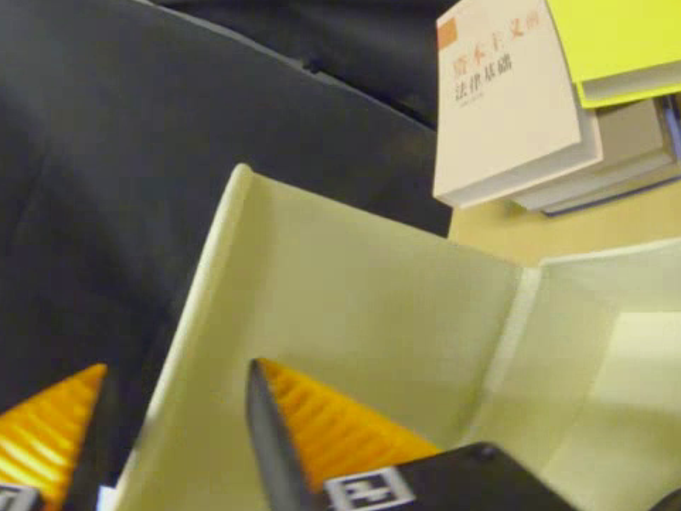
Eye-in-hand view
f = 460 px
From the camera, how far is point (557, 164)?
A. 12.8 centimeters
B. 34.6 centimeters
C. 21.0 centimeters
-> B.
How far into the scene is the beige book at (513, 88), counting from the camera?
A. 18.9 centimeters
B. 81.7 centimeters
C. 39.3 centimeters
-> C.
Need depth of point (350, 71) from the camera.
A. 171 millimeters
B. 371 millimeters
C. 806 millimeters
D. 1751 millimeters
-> C.
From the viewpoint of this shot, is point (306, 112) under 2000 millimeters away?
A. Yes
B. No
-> A.
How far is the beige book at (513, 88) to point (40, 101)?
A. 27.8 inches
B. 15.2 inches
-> A.
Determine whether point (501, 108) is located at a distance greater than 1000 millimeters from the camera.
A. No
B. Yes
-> A.
